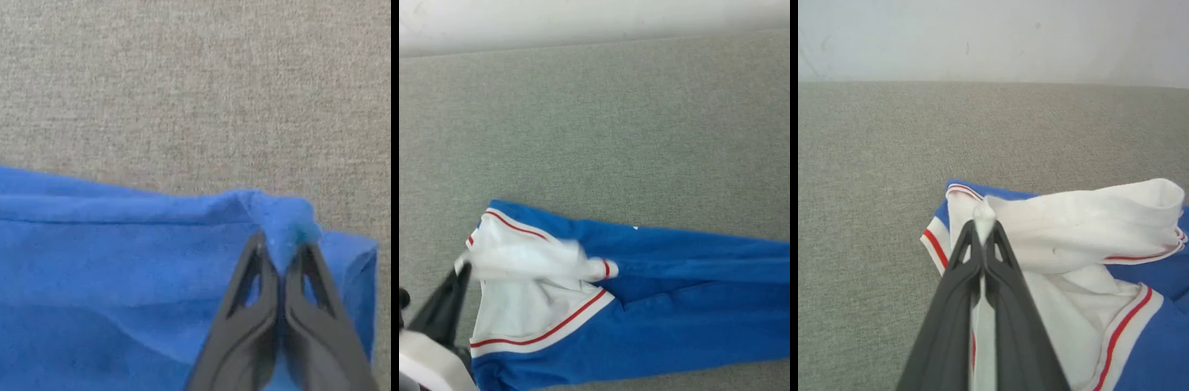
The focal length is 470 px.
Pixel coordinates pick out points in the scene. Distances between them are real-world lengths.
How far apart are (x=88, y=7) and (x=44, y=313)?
14.1 centimetres

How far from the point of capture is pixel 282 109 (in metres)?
0.196

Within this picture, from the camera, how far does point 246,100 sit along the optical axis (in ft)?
0.656

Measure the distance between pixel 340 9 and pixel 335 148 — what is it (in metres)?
0.073

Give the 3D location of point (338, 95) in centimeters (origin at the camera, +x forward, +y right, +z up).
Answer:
(19.5, 6.1, 4.3)

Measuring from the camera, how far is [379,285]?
16.7 centimetres

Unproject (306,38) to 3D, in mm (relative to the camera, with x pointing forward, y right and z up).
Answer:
(208, 50, 71)

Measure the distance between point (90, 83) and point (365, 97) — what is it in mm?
119

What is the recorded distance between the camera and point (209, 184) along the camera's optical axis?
0.620 ft

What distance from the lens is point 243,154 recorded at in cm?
19.1

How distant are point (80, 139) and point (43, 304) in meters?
0.068

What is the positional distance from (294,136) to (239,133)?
23 mm

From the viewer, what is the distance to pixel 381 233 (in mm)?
172

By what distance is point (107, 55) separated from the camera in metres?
0.219

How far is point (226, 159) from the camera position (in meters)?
0.192

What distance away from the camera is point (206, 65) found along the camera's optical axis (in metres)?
0.209

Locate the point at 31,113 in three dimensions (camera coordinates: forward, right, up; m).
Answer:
(0.213, -0.068, 0.035)

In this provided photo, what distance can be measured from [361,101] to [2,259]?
14.9 cm
